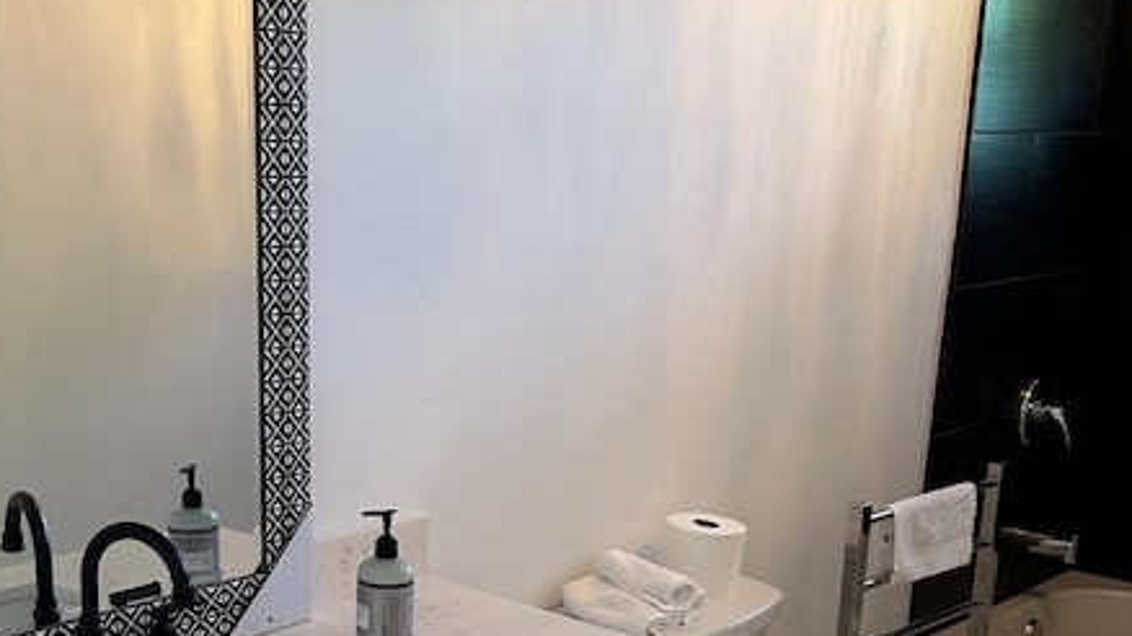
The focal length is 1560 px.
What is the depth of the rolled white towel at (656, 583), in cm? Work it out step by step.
Edge pixels: (605, 553), (698, 611)
True span ≈ 17.3 cm
Span in pixels = √((698 - 605)² + (611 - 553)²) = 110 px
Depth = focal length × true span / span in pixels = 1560 × 17.3 / 110 = 245.3 cm
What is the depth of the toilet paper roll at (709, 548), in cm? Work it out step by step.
Edge pixels: (661, 553), (745, 553)
True span ≈ 13.7 cm
Span in pixels = 745 - 661 = 84 px
Depth = focal length × true span / span in pixels = 1560 × 13.7 / 84 = 254.4 cm
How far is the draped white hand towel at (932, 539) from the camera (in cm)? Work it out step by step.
Edge pixels: (932, 490), (932, 578)
True span ≈ 16.9 cm
Span in pixels = 578 - 490 = 88 px
Depth = focal length × true span / span in pixels = 1560 × 16.9 / 88 = 299.6 cm
